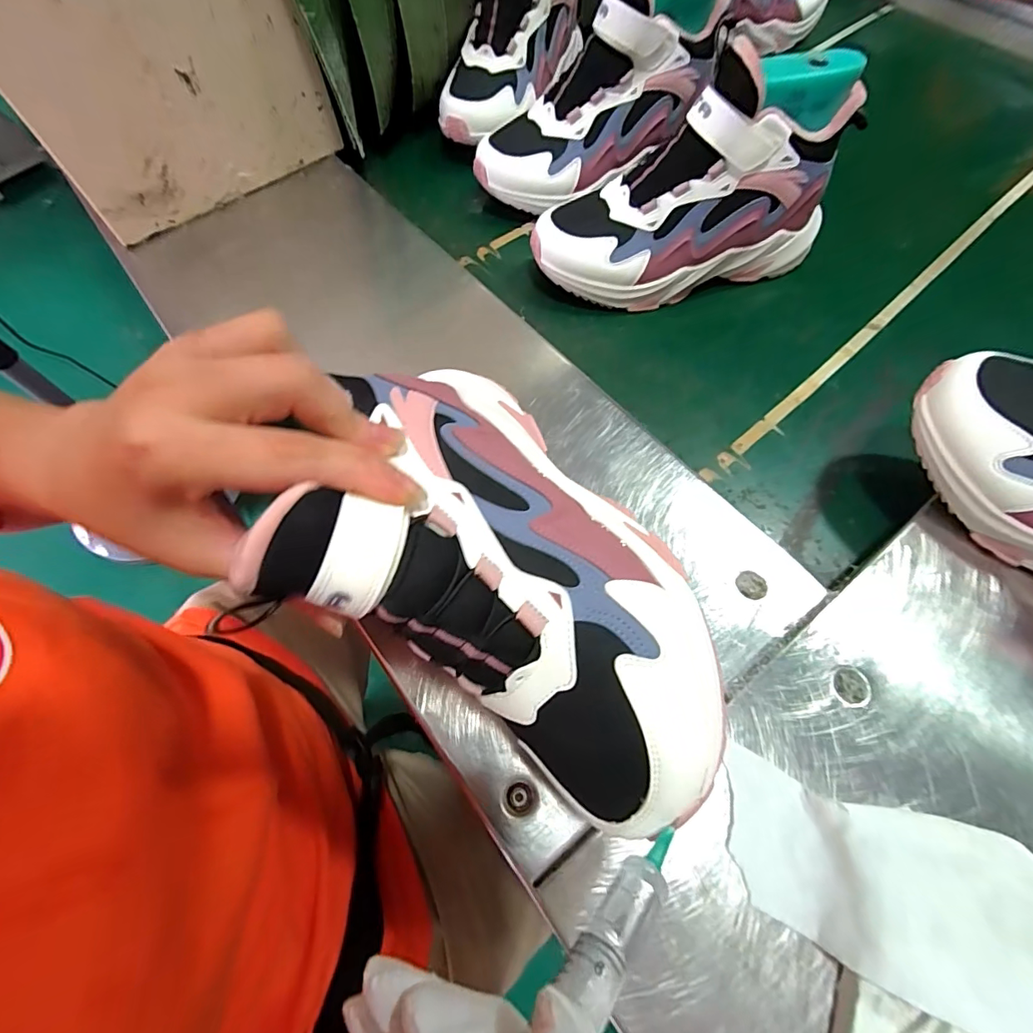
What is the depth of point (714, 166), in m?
0.370
